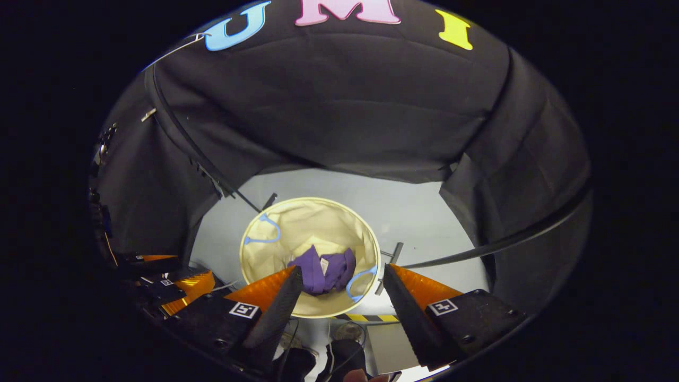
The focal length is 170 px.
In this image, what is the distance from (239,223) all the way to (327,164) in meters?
0.705

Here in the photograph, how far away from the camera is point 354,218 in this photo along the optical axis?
1.117 ft

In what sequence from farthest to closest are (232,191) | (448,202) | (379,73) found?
1. (232,191)
2. (448,202)
3. (379,73)

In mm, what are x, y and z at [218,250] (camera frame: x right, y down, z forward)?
(-835, 428, 885)

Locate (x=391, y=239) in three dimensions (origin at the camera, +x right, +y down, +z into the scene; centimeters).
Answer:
(24.0, 23.8, 76.1)

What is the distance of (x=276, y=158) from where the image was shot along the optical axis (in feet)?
2.952

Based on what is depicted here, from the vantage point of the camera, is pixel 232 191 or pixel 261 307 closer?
pixel 261 307

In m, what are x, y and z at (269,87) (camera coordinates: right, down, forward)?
(-0.267, -0.457, 0.476)

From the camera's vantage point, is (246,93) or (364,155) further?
(364,155)

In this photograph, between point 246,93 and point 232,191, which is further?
point 232,191

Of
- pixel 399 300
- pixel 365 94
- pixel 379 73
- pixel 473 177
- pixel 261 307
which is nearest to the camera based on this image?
pixel 261 307

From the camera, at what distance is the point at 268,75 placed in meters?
0.422

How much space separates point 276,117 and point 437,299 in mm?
779

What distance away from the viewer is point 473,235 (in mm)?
747

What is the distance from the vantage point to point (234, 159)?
0.827 m

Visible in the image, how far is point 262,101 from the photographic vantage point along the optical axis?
530mm

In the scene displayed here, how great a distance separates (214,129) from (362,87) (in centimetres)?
72.0

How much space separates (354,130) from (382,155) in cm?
23.0

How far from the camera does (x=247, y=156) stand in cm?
83.9

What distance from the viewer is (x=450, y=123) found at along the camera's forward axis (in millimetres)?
603

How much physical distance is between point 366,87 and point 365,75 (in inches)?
2.24

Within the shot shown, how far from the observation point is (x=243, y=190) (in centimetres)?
102.8

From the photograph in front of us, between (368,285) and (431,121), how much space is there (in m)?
0.741
